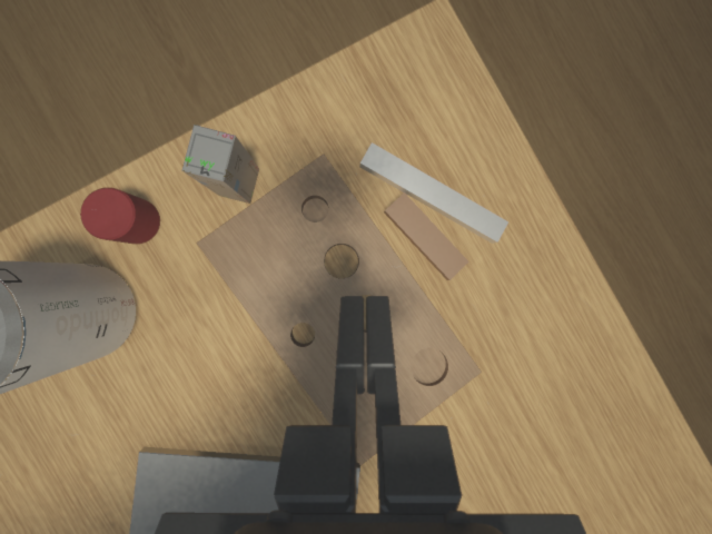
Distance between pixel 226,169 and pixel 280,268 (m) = 0.086
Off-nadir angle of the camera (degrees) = 4
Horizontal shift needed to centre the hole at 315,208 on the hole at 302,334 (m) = 0.098
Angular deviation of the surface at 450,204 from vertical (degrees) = 90
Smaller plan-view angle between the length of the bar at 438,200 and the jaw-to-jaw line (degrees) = 30
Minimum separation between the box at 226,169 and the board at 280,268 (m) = 0.004
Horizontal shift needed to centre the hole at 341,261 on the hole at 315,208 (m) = 0.046
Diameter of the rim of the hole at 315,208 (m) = 0.021
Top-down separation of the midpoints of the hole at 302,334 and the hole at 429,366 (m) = 0.103
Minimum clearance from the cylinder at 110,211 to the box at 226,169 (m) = 0.049
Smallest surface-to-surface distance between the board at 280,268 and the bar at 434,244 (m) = 0.014
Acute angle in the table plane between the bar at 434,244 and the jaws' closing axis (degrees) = 47
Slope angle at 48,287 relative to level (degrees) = 90
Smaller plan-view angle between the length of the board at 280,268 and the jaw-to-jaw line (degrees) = 55
